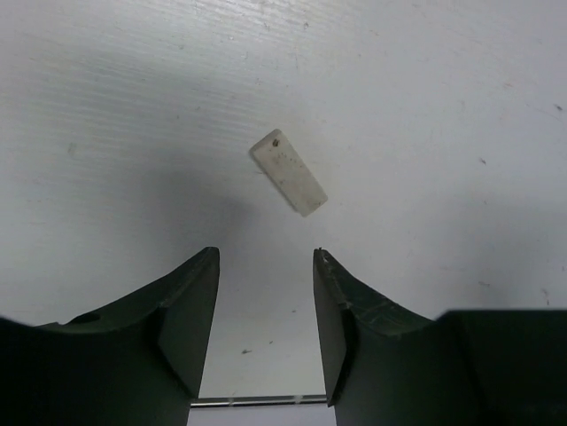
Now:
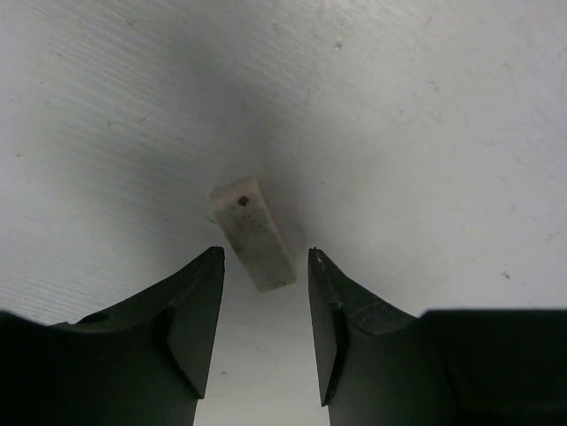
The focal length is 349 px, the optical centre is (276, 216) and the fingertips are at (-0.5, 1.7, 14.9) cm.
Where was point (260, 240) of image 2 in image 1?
[294, 171]
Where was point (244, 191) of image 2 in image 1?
[274, 136]
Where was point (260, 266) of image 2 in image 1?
[299, 193]
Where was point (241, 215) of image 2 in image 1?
[276, 154]
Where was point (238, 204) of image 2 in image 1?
[273, 146]
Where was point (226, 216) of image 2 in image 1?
[266, 157]
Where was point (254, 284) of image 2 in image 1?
[298, 210]
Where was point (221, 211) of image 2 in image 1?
[262, 154]
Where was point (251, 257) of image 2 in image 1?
[290, 187]
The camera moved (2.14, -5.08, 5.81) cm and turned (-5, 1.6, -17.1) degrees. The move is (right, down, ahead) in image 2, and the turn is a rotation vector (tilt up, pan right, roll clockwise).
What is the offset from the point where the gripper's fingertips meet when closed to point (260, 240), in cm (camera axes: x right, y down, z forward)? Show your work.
Match in image 1: (294, 171)
Lens distortion: small
With the camera's turn undone = (294, 171) rotated by (5, -1.6, 17.1) degrees = (302, 146)
Disparity in y = 146 - 240 = -94 px
Pixels from centre = 146 - 216 = -70 px
Depth = (focal length * move down - pixels from centre * move ahead) / disparity = (349 * (-5.08) - (-70) * 5.81) / (-94) = (-1772.92 - (-406.7)) / (-94) = -1366.22 / (-94) = 14.5 cm
Right of the camera = (x - centre x) * depth / focal length = (260 - 276) * 14.5 / 349 = -0.7 cm
Down from the camera = (y - centre y) * depth / focal length = (240 - 216) * 14.5 / 349 = 1.0 cm
Offset = (right, down, depth) - fingertips = (-0.7, 1.0, 14.5) - (-0.5, 1.7, 14.9) = (-0.2, -0.7, -0.4) cm
Would closing now pinch that exact spot? yes
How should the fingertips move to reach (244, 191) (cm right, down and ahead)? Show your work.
Match in image 1: (274, 136)
Lens distortion: small
With the camera's turn undone = (274, 136) rotated by (5, -1.6, 17.1) degrees = (293, 105)
Disparity in y = 105 - 191 = -86 px
Pixels from centre = 105 - 216 = -111 px
Depth = (focal length * move down - pixels from centre * move ahead) / disparity = (349 * (-5.08) - (-111) * 5.81) / (-86) = (-1772.92 - (-644.91)) / (-86) = -1128.01 / (-86) = 13.1 cm
Right of the camera = (x - centre x) * depth / focal length = (244 - 276) * 13.1 / 349 = -1.2 cm
Down from the camera = (y - centre y) * depth / focal length = (191 - 216) * 13.1 / 349 = -0.9 cm
Offset = (right, down, depth) - fingertips = (-1.2, -0.9, 13.1) - (-0.5, 1.7, 14.9) = (-0.7, -2.6, -1.8) cm
Would closing now pinch that exact spot? no
